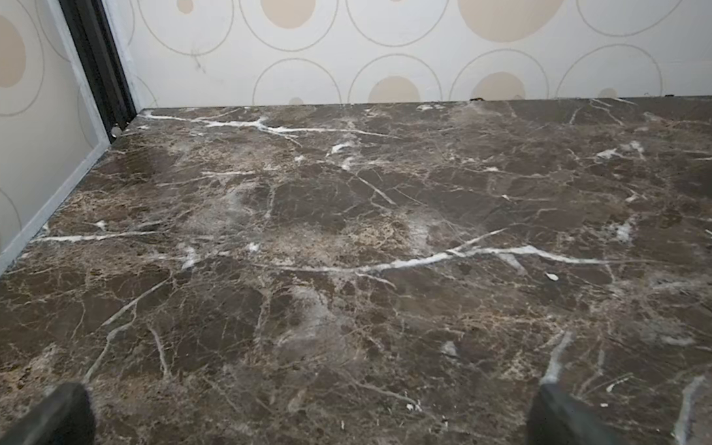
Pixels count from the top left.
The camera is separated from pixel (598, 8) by 43.6 centimeters.
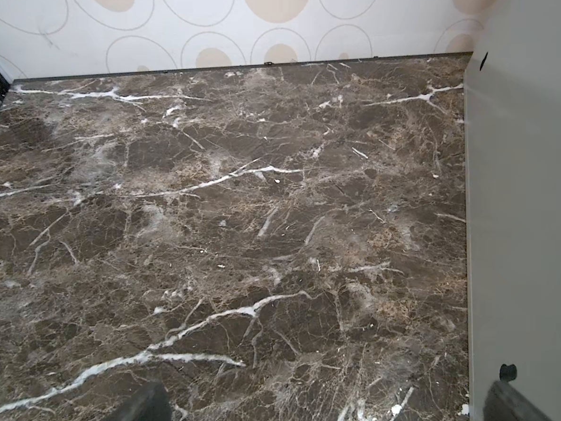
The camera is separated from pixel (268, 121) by 46.0 centimeters.
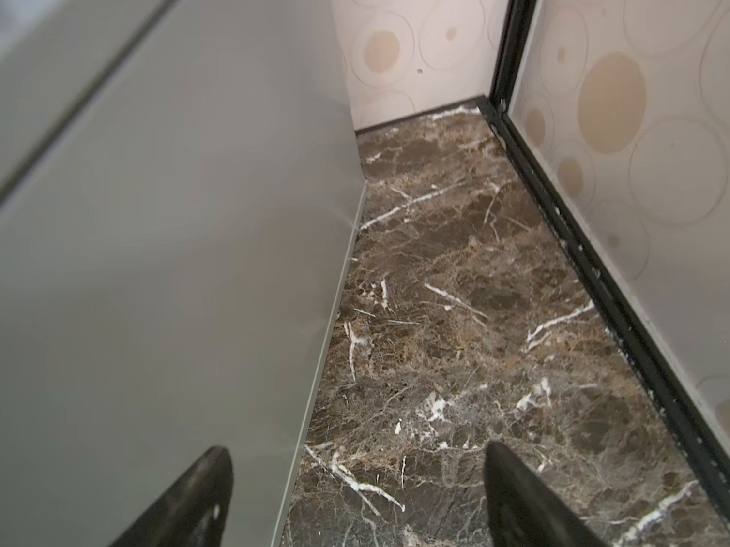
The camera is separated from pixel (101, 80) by 11.2 centimeters.
